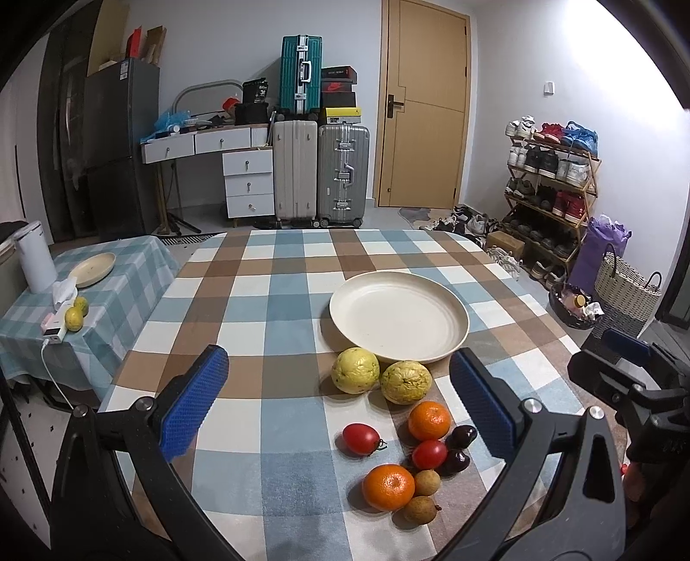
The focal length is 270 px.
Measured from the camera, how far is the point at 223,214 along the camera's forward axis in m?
2.518

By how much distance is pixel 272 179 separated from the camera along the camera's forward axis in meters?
2.077

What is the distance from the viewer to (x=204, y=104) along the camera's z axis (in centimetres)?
203.5

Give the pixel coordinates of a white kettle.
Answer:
(35, 257)

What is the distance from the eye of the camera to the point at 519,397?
30.2 cm

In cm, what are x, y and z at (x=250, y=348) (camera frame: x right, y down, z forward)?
(-14.1, 12.3, 39.6)

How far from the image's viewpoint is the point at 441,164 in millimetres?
2734

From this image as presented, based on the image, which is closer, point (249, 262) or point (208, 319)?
point (208, 319)

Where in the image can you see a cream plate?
(399, 317)

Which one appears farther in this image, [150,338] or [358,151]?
[358,151]

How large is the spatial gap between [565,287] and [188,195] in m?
3.172

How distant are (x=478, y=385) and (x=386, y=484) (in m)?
0.189

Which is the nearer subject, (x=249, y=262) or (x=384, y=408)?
(x=384, y=408)

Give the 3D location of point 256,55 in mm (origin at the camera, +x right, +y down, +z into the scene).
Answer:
(-806, -2105, 1860)

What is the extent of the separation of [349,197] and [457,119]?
5.570ft

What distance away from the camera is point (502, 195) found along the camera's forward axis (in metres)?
2.328

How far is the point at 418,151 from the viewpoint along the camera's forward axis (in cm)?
263.8

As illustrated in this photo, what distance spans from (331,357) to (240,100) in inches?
103.05

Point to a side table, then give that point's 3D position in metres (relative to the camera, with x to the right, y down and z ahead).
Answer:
(130, 276), at (-0.768, 0.023, 0.754)

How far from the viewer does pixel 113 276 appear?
0.694m
